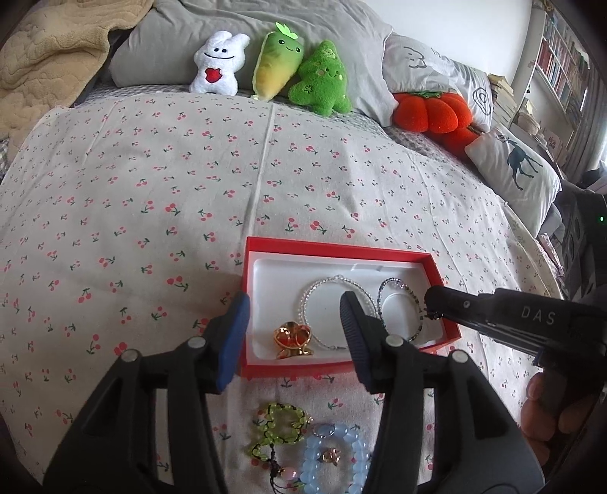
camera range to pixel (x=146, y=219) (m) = 0.205
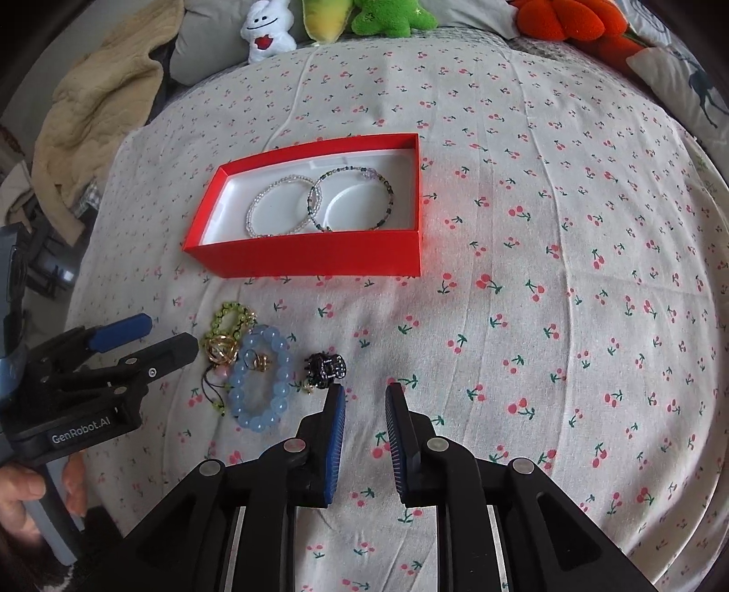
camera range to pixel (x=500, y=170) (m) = 0.203
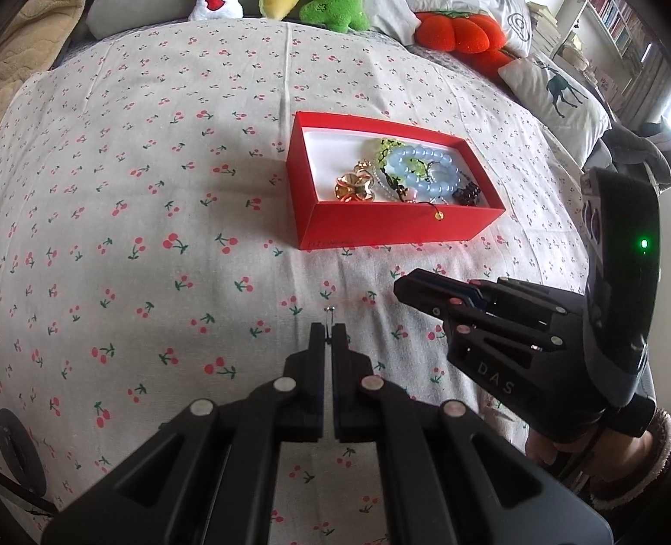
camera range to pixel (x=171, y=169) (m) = 0.177
